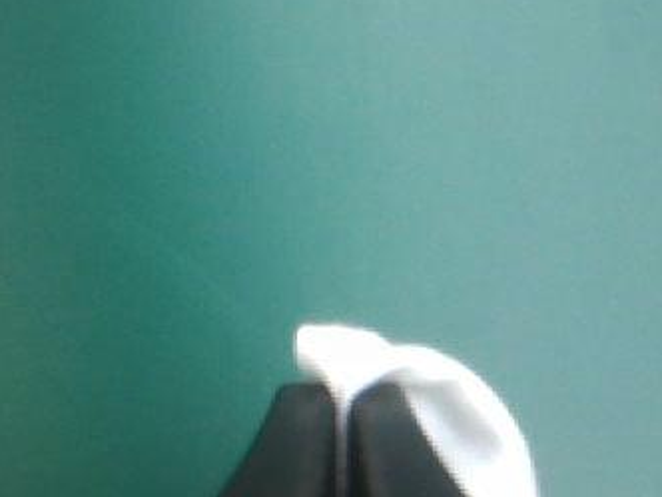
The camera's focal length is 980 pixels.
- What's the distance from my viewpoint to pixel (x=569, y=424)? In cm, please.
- 18.4 centimetres
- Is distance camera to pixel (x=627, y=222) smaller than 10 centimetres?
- no
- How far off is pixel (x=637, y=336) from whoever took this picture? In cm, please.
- 18.9 centimetres
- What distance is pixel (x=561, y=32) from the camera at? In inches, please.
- 8.4 inches
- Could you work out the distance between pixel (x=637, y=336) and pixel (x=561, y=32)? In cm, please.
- 6.9 centimetres
